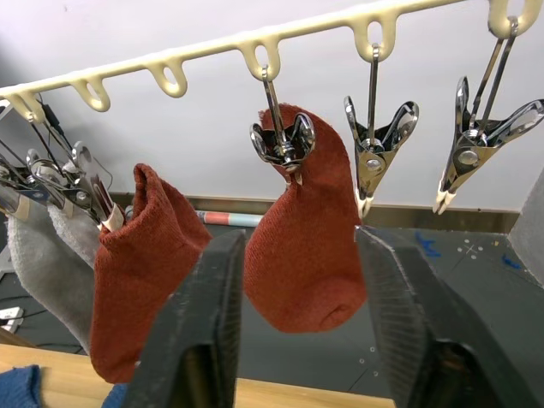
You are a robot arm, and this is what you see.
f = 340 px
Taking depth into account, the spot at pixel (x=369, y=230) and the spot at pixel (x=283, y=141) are 0.098 meters apart.
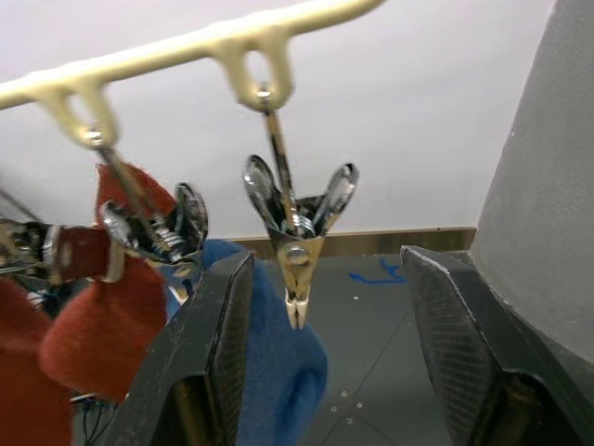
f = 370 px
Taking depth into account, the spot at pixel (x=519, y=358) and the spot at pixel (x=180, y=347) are 0.058 meters apart.
